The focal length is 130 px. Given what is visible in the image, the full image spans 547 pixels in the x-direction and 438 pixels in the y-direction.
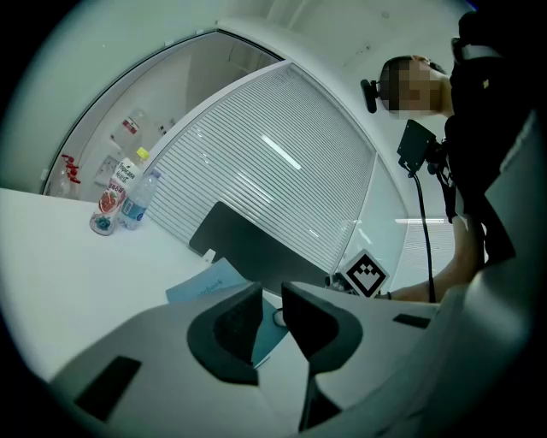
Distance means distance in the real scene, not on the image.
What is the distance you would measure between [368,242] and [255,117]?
130.1 cm

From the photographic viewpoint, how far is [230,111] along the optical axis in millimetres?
596

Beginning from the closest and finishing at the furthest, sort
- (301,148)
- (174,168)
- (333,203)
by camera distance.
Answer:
(174,168) → (301,148) → (333,203)

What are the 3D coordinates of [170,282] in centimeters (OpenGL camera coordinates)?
(-25.8, -16.6, -25.7)

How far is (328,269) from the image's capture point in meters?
0.796

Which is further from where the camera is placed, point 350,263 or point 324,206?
point 324,206

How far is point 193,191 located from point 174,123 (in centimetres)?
222.3

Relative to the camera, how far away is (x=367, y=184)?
3.234ft

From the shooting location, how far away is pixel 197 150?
542 mm

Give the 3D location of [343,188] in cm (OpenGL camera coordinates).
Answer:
(52.4, 21.5, -86.6)

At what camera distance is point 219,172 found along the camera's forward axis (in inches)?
22.87

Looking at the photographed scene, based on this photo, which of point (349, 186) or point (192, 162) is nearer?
point (192, 162)

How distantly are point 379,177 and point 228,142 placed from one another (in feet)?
4.711

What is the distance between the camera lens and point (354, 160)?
3.075 feet

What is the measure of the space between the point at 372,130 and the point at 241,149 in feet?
5.019

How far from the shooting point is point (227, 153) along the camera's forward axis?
0.595 m

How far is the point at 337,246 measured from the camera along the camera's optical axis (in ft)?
2.721
